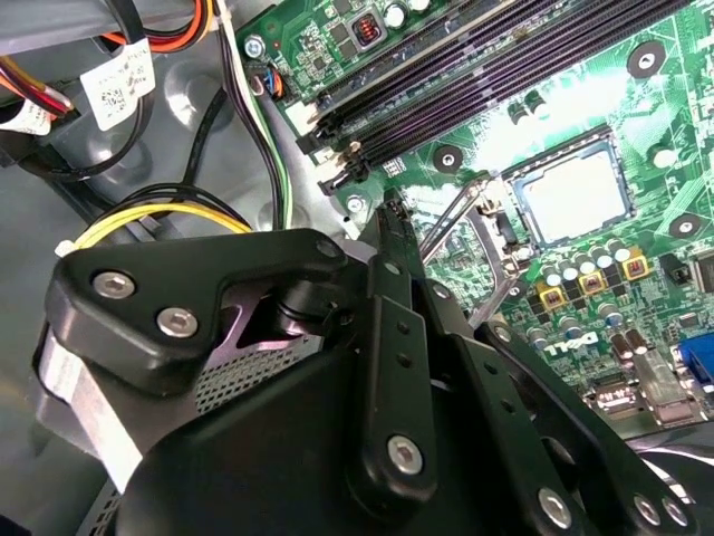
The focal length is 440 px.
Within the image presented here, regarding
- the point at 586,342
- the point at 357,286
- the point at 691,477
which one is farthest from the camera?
the point at 586,342

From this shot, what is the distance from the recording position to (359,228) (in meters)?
0.207

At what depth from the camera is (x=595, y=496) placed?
8.2cm

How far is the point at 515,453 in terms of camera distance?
7.2cm

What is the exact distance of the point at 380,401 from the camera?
0.071 metres

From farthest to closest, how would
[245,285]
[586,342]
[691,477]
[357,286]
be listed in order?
[586,342] > [691,477] > [357,286] > [245,285]

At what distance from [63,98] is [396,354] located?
0.123 m

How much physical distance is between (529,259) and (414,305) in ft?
0.339

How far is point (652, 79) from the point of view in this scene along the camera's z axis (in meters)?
0.157

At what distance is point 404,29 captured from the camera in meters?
0.151

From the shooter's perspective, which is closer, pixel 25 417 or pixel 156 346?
pixel 156 346

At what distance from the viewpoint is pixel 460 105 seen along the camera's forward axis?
0.163 m

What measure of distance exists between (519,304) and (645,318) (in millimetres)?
62

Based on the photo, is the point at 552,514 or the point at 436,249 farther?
the point at 436,249

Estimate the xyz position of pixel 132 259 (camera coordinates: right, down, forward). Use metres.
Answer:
(-0.040, -0.001, 0.079)

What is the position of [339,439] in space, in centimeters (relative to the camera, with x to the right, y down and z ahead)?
(-0.3, 2.7, 6.9)

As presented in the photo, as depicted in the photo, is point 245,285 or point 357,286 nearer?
point 245,285

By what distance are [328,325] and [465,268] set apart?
0.383 feet

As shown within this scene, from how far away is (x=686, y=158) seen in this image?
171 mm

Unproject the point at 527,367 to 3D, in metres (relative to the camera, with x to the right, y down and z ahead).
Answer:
(0.043, 0.025, 0.109)

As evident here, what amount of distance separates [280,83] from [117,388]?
0.122 m

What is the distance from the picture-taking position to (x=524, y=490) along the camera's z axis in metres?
0.066

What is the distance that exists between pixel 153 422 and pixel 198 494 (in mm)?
19
